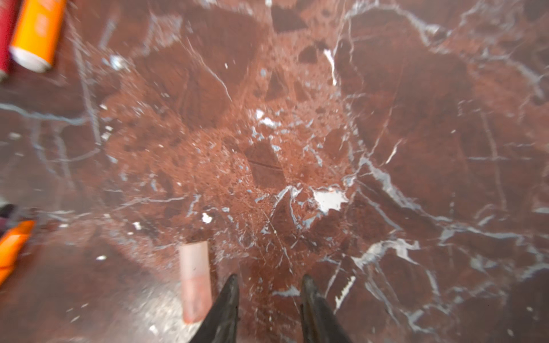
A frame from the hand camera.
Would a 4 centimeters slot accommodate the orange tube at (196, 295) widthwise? yep
